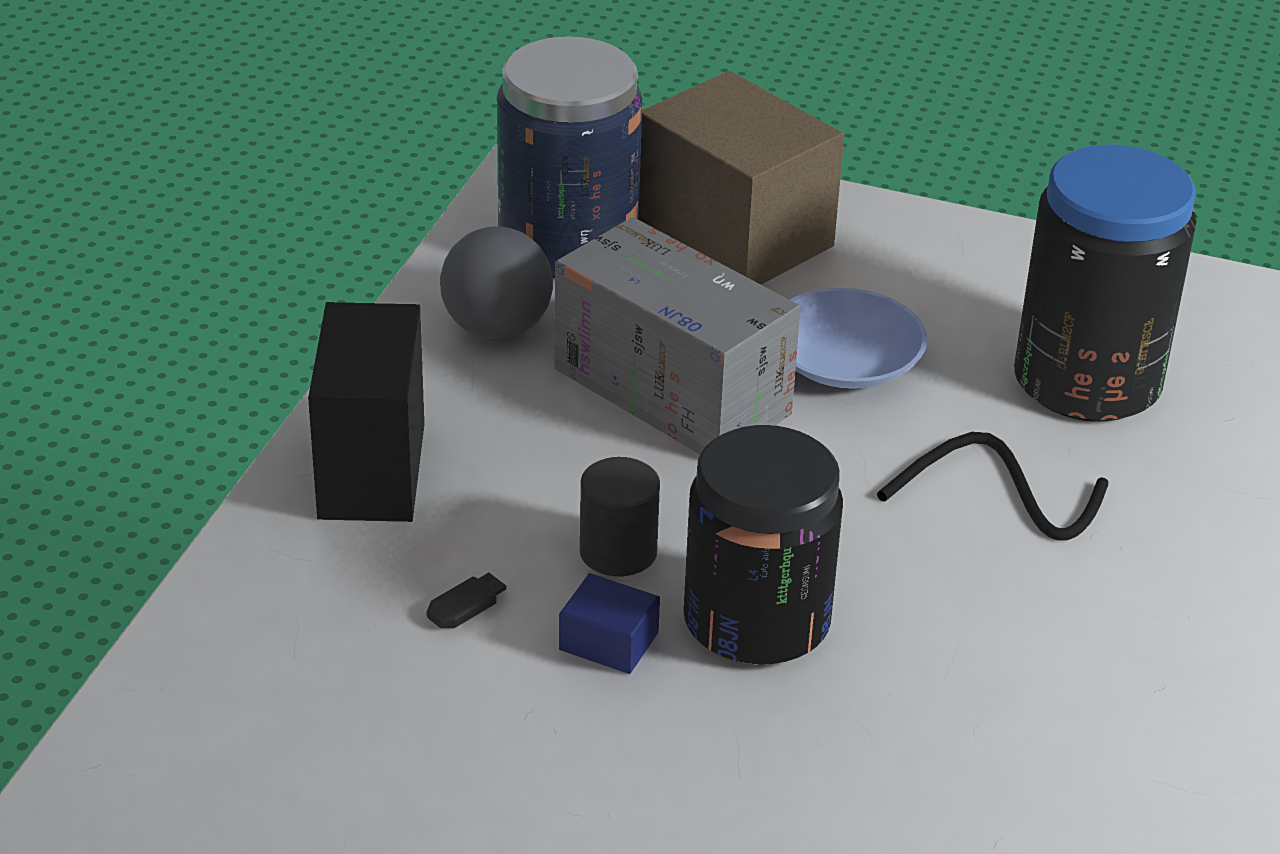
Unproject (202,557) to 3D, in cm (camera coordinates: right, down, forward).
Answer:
(-23.1, 6.9, 127.5)

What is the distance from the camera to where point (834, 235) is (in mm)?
1515

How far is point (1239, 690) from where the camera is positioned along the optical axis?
1217 mm

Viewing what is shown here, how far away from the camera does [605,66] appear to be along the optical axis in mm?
1440

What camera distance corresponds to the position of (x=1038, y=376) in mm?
1382

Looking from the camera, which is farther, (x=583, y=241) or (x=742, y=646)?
(x=583, y=241)

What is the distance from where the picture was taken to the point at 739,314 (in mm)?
1328

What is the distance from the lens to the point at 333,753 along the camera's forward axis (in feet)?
3.827

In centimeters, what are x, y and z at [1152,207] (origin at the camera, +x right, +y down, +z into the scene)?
(27.8, -11.9, 131.0)

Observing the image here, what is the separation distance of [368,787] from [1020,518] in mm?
396

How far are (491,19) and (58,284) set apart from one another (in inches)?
33.45

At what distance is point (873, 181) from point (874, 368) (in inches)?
70.98

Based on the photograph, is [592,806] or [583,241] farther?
[583,241]

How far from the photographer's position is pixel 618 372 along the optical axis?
1.371 meters

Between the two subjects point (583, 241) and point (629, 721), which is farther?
point (583, 241)

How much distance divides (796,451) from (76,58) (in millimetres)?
2414

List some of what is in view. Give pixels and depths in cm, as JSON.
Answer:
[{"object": "ball", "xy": [496, 282], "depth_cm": 138.9}]

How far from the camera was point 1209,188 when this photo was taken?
319.5cm
